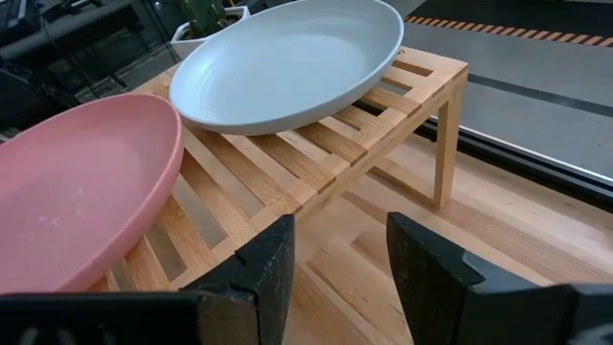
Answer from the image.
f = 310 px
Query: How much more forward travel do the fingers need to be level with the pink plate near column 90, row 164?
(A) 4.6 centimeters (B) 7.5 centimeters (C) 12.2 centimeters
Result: C
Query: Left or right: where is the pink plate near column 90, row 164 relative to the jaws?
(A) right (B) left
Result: B
